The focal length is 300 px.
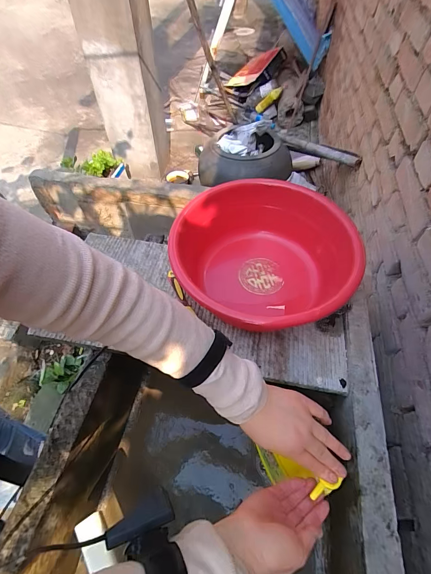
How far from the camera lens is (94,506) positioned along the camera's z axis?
0.559m

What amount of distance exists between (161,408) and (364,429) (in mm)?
442

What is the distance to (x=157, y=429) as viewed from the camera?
0.688 metres

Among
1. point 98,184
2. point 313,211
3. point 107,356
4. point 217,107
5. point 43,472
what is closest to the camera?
point 43,472

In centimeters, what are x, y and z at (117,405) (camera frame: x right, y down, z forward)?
(-19.8, 23.9, 60.5)

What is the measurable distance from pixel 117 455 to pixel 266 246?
0.574 m

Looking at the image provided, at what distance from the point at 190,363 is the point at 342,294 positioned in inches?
11.19

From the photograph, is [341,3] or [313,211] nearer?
[313,211]

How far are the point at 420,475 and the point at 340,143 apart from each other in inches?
50.93

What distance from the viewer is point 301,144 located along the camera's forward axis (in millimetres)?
1369

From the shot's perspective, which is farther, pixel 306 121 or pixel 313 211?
pixel 306 121

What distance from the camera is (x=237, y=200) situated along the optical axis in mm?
665

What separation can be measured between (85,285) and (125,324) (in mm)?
63

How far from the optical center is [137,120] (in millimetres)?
1660

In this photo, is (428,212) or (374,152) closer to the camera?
(428,212)

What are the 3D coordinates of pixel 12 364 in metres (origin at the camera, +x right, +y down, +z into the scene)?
(-0.842, 0.320, 1.250)

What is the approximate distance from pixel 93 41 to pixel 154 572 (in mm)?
1993

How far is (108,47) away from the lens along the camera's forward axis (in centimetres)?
149.8

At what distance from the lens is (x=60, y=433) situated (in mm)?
486

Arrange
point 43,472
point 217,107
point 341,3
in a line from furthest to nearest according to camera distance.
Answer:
point 217,107
point 341,3
point 43,472

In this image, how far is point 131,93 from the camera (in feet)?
5.256

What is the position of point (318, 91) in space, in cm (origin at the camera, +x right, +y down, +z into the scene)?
(75.0, -142.2, 218.5)

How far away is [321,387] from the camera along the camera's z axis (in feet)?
1.734
